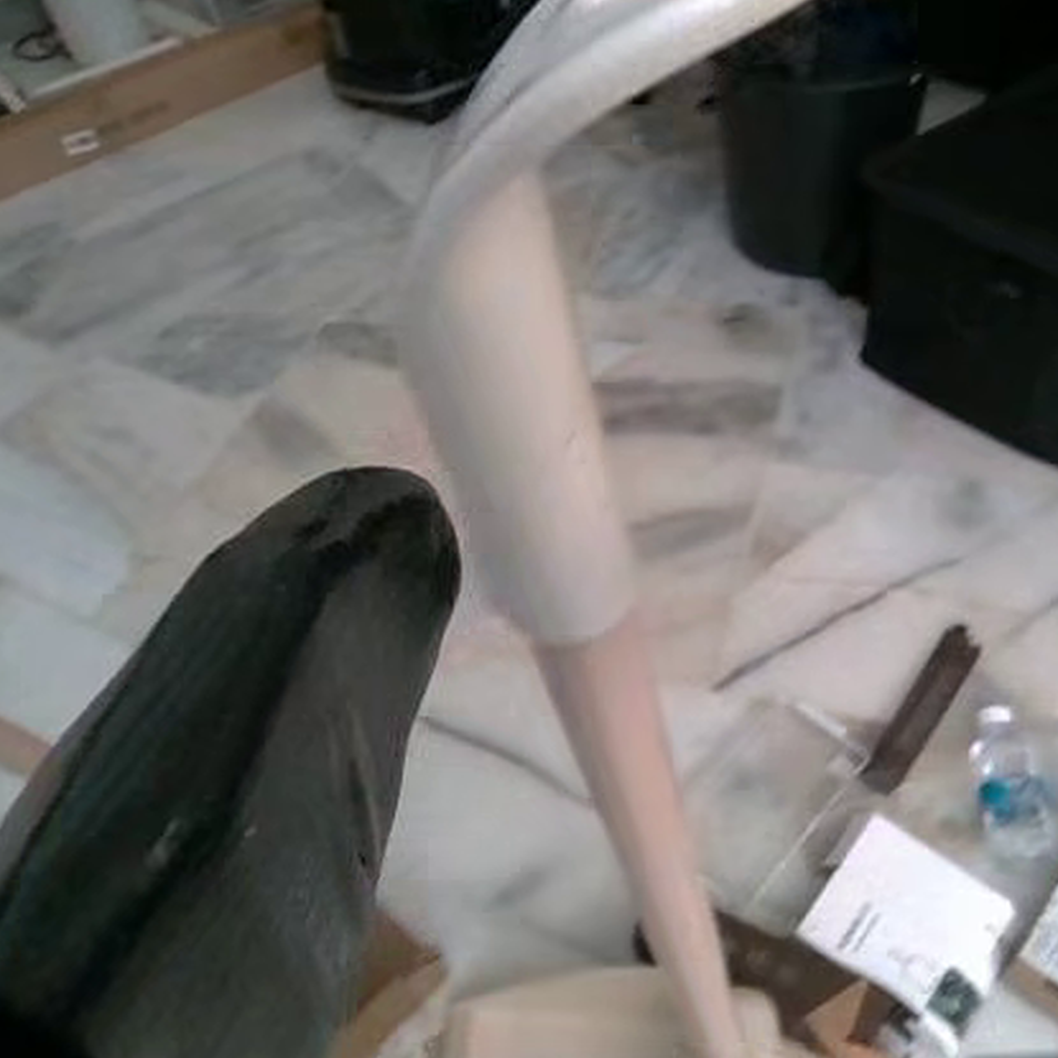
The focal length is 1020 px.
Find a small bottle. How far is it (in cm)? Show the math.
Pixel: (1015, 811)
Endpoints: (989, 707), (1027, 857)
Size in pixels = sqrt((1027 - 989)^2 + (857 - 707)^2) = 155 px
Physical size: about 12.1 cm
Depth = focal length * physical size / size in pixels = 1020 * 12.1 / 155 = 79.6 cm
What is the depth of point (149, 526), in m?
1.064
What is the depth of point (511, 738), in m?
0.875
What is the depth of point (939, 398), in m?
1.097
